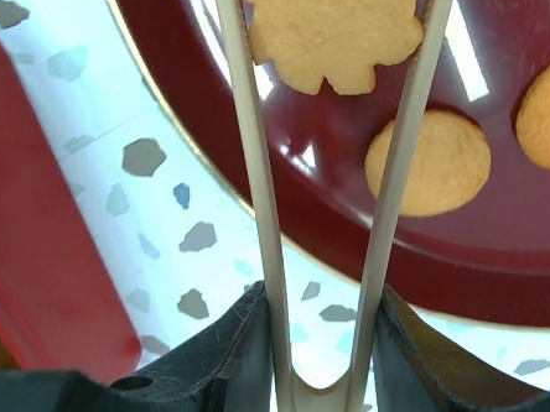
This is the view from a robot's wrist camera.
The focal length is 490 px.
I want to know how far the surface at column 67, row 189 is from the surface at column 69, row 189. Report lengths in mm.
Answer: About 1 millimetre
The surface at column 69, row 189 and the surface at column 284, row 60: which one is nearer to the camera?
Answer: The surface at column 284, row 60
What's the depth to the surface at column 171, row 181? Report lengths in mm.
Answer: About 196 millimetres
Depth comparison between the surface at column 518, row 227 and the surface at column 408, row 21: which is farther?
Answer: The surface at column 518, row 227
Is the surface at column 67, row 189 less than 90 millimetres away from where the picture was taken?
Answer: No
